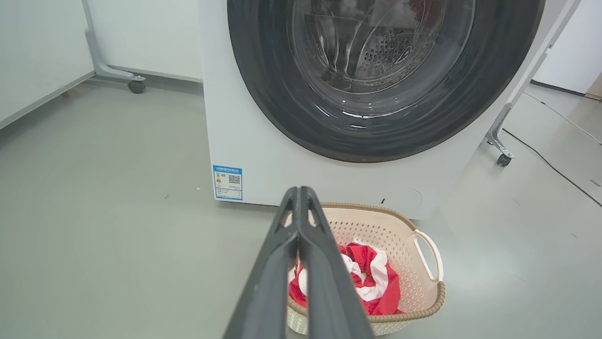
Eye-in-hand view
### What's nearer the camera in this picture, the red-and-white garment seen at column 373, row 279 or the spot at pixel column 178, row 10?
The red-and-white garment seen at column 373, row 279

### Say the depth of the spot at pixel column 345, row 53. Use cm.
51 cm

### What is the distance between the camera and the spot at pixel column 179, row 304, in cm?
47 cm

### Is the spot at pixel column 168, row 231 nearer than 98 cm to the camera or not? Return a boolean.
True

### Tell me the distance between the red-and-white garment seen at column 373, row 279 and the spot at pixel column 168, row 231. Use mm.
495 mm

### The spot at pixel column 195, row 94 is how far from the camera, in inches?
50 in

